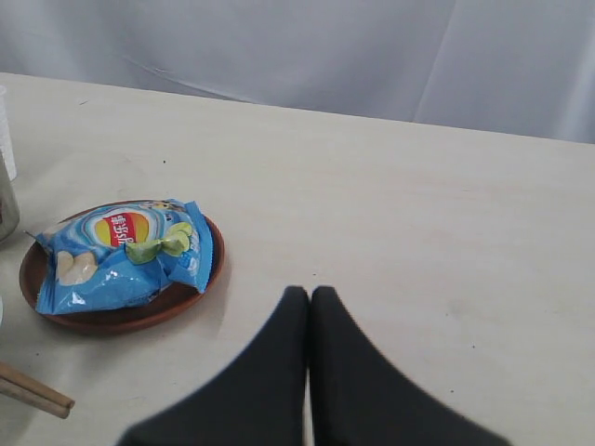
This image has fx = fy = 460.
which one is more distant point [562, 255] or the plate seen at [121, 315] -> Point [562, 255]
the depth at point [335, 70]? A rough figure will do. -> 0.87 m
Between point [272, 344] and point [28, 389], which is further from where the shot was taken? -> Point [28, 389]
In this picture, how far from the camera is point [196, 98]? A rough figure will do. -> 0.69 m
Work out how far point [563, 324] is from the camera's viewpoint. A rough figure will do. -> 0.36 m
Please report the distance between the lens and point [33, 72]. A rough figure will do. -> 0.88 m
